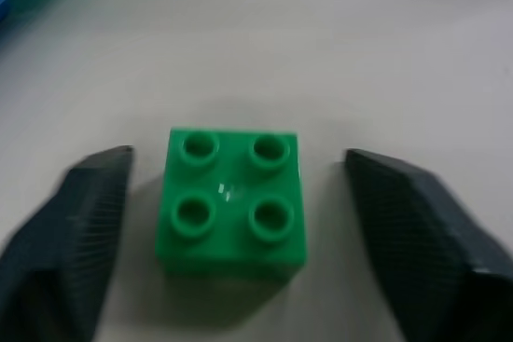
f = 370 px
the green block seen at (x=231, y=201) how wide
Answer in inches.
I'd estimate 1.3in.

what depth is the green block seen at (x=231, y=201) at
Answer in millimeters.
It's roughly 85mm from the lens.

